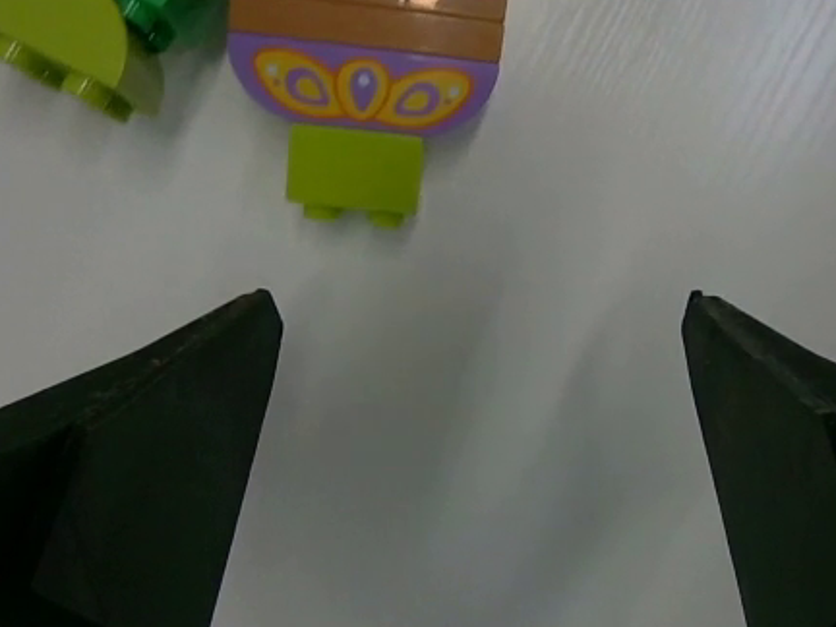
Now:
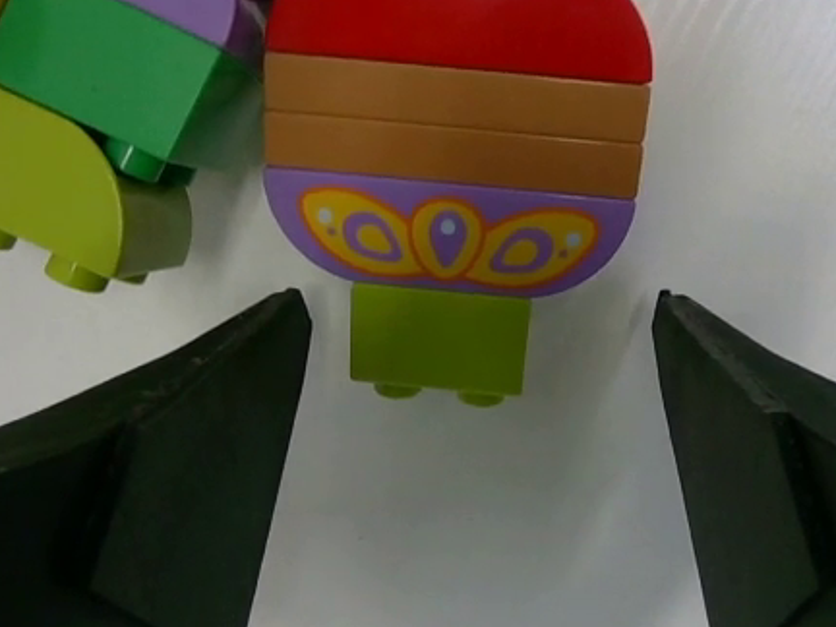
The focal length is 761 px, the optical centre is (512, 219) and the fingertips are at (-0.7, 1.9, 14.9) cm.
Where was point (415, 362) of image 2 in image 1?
[335, 185]
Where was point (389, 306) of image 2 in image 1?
[318, 142]
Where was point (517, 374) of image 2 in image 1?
[413, 196]
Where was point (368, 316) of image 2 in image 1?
[302, 149]
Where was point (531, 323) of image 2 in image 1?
[424, 159]
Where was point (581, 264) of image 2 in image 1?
[460, 110]
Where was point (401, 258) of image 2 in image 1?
[328, 103]
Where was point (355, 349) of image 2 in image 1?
[290, 175]
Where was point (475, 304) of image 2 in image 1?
[382, 141]
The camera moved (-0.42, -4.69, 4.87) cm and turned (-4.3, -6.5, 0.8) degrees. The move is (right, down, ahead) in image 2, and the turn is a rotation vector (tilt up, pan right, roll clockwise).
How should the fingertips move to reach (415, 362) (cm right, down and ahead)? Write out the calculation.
Same point in image 1: (335, 185)
Lens distortion: small
Corrected for the turn = (335, 185) rotated by (4.3, 6.5, -0.8) degrees = (422, 131)
Shift in y = 131 - 362 = -231 px
Pixels from centre = 131 - 219 = -88 px
Depth = (focal length × move down - pixels from centre × move ahead) / shift = (761 × (-4.69) - (-88) × 4.87) / (-231) = (-3569.09 - (-428.56)) / (-231) = -3140.53 / (-231) = 13.6 cm
Right of the camera = (x - centre x) × depth / focal length = (415 - 512) × 13.6 / 761 = -1.7 cm
Down from the camera = (y - centre y) × depth / focal length = (362 - 219) × 13.6 / 761 = 2.6 cm
Offset = (right, down, depth) - fingertips = (-1.7, 2.6, 13.6) - (-0.7, 1.9, 14.9) = (-1.0, 0.7, -1.3) cm
Between the fingers? yes
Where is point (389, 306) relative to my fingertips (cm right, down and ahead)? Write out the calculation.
Same point in image 1: (318, 142)
Lens distortion: small
Corrected for the turn = (318, 142) rotated by (4.3, 6.5, -0.8) degrees = (405, 88)
Shift in y = 88 - 306 = -218 px
Pixels from centre = 88 - 219 = -131 px
Depth = (focal length × move down - pixels from centre × move ahead) / shift = (761 × (-4.69) - (-131) × 4.87) / (-218) = (-3569.09 - (-637.97)) / (-218) = -2931.12 / (-218) = 13.4 cm
Right of the camera = (x - centre x) × depth / focal length = (389 - 512) × 13.4 / 761 = -2.2 cm
Down from the camera = (y - centre y) × depth / focal length = (306 - 219) × 13.4 / 761 = 1.5 cm
Offset = (right, down, depth) - fingertips = (-2.2, 1.5, 13.4) - (-0.7, 1.9, 14.9) = (-1.5, -0.4, -1.5) cm
Between the fingers? maybe
